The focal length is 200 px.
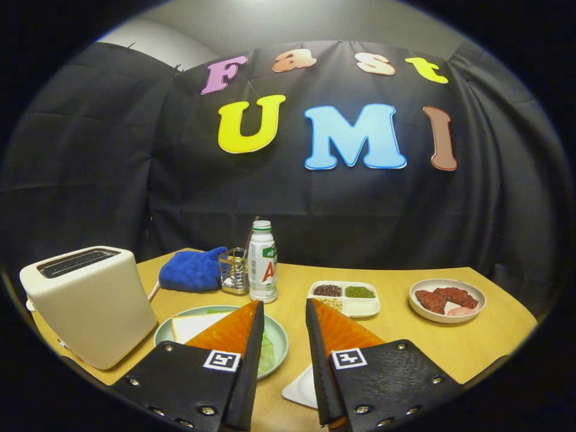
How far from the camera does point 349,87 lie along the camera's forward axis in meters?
0.64

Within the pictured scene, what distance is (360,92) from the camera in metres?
0.63

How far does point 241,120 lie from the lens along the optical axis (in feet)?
2.56

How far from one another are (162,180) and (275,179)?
65.4 centimetres

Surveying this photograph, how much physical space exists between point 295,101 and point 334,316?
0.87m

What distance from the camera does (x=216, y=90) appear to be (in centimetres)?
82.5

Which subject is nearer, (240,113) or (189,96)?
(240,113)

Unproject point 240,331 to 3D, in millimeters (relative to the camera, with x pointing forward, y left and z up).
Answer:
(92, 27, -75)

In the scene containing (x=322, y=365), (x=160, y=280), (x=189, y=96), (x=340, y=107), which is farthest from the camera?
(x=189, y=96)

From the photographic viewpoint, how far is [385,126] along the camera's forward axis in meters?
0.60

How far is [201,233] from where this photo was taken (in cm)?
85.1

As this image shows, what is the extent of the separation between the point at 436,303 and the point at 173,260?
25.08 inches

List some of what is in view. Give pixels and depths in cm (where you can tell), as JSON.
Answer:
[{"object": "bottle", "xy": [262, 263], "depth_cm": 39.5}, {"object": "wooden worktop", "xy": [439, 343]}, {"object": "white tray", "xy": [301, 388]}, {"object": "wire holder", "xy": [234, 271]}, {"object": "green plate", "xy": [276, 337], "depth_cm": 25.1}, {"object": "divided dish", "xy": [345, 297], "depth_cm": 38.8}]

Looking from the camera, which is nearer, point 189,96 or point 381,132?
point 381,132

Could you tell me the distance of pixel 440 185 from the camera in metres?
0.57

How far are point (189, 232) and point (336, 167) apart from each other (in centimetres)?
73.0

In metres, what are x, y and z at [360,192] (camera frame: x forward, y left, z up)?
(0.648, -0.247, 0.093)

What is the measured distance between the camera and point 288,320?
327 millimetres
